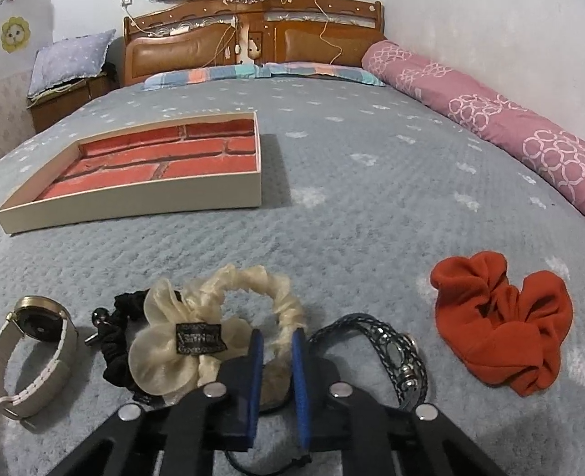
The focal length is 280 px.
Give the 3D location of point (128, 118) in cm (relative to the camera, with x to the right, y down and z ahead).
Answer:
(-44.9, -34.5, 63.5)

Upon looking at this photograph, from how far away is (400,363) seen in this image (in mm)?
127

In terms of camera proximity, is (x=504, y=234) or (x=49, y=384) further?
(x=504, y=234)

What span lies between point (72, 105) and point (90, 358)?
198.7cm

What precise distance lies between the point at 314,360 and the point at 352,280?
95mm

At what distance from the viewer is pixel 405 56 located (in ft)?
4.02

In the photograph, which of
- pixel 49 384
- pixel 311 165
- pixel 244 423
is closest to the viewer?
pixel 244 423

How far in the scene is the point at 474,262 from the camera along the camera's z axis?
151 millimetres

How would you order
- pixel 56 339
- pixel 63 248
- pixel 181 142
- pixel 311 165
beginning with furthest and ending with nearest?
1. pixel 181 142
2. pixel 311 165
3. pixel 63 248
4. pixel 56 339

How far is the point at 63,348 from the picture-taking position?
10.9 cm

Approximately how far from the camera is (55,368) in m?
0.10

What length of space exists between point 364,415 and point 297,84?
124.1 centimetres

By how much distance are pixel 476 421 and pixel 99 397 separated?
0.656ft

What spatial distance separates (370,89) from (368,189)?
3.591 feet

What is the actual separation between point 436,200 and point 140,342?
0.30 metres

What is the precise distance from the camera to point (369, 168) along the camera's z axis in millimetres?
331

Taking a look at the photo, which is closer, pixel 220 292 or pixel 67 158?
pixel 220 292

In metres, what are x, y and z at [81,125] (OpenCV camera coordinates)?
(-0.675, -0.391, 0.670)

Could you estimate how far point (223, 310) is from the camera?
160mm

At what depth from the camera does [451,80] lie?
2.873ft

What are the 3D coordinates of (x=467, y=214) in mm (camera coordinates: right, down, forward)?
(192, -30, 263)

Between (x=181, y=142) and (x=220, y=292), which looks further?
(x=181, y=142)

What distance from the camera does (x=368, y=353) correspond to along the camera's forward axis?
139 mm
